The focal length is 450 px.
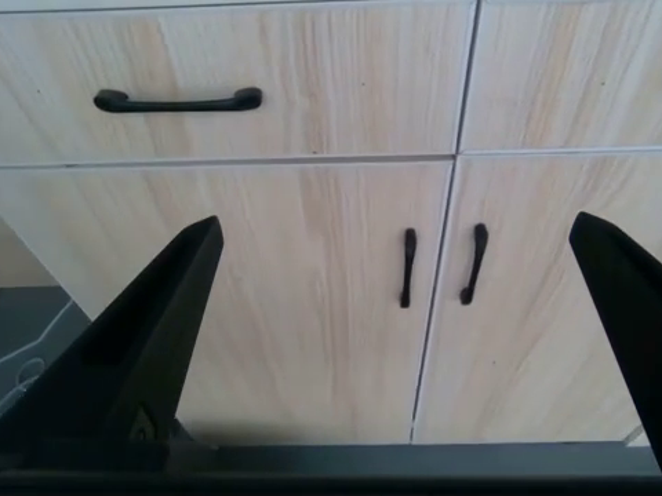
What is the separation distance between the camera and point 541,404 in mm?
761

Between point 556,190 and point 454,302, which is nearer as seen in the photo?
point 556,190

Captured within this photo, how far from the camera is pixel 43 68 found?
13.20 inches

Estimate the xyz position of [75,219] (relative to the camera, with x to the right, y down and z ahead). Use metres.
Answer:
(-0.244, -0.027, 0.455)

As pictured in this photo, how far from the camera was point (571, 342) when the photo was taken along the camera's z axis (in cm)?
61.2

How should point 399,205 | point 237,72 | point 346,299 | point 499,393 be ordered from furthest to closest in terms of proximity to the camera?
point 499,393 → point 346,299 → point 399,205 → point 237,72

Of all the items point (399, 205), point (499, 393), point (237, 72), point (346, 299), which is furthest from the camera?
point (499, 393)

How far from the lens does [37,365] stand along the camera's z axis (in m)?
1.258

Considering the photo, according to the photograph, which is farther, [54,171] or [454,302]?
[454,302]

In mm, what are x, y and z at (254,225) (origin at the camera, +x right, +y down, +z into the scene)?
(-73, -22, 448)

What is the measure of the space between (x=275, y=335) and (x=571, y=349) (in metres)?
0.419

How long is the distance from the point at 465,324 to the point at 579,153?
10.60 inches

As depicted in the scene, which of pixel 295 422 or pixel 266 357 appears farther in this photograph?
pixel 295 422

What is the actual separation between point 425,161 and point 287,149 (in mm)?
117

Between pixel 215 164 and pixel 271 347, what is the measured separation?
320 mm

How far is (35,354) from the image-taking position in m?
1.283

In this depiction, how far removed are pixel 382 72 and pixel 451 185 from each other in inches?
4.99

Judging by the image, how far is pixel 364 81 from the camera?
0.332m

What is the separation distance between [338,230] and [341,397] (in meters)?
0.402

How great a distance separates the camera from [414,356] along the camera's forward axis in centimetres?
63.8

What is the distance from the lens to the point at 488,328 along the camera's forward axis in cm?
57.9

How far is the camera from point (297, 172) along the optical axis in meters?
0.396

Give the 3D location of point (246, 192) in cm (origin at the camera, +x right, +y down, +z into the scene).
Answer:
(-7.5, -5.0, 41.5)
